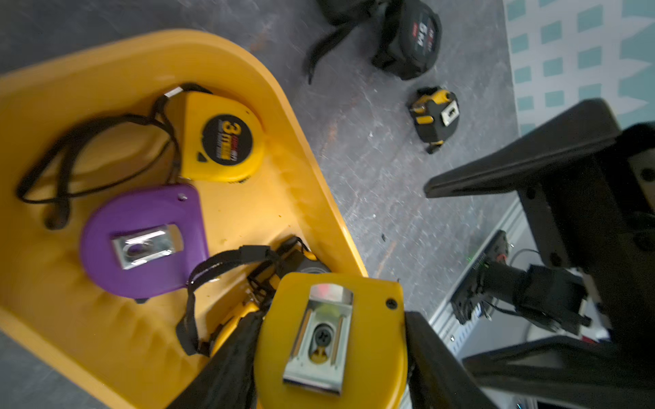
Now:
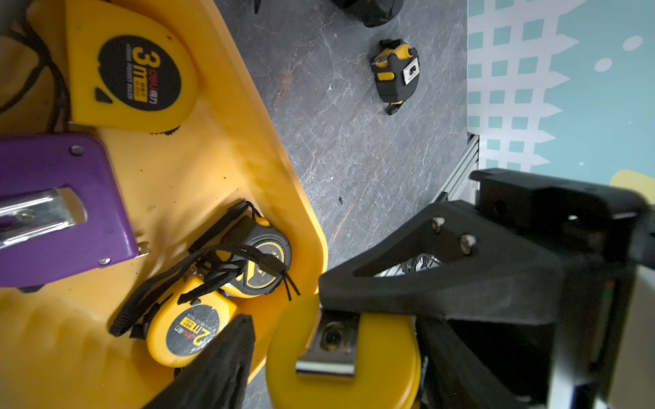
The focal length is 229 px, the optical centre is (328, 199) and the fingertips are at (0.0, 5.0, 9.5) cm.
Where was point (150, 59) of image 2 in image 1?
[233, 128]
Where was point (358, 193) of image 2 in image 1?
[401, 230]
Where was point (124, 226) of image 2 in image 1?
[205, 254]
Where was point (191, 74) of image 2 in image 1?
[260, 136]
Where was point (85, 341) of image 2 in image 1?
[168, 350]
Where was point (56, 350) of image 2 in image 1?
[150, 353]
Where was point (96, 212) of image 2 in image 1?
[189, 243]
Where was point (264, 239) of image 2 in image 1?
[311, 271]
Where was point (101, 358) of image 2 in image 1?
[177, 368]
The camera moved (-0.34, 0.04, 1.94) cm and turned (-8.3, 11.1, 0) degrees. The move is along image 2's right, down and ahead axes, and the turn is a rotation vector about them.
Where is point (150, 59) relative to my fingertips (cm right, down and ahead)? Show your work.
In image 1: (233, 128)
Lens distortion: small, but non-square pixels can throw off triangulation
Estimated depth ~ 12.9 cm
Right of the camera ~ -10.1 cm
Down from the camera ~ -7.5 cm
Offset = (right, down, depth) - fingertips = (-10.1, -7.5, 12.9) - (0.0, 5.0, 9.5) = (-10.1, -12.5, 3.4) cm
Between the fingers? no
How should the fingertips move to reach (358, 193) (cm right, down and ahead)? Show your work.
In image 1: (401, 230)
Lens distortion: small
Corrected for the turn = (401, 230) rotated by (8.3, -11.1, 0) degrees = (354, 196)
Disparity in x = 354 - 358 = -4 px, too small to triangulate
Estimated depth ~ 32.3 cm
Right of the camera = (x - centre x) * depth / focal length = (358 - 328) * 32.3 / 229 = 4.2 cm
Down from the camera = (y - centre y) * depth / focal length = (193 - 199) * 32.3 / 229 = -0.8 cm
Offset = (right, down, depth) - fingertips = (4.2, -0.8, 32.3) - (0.0, 5.0, 9.5) = (4.2, -5.8, 22.8) cm
Between the fingers? no
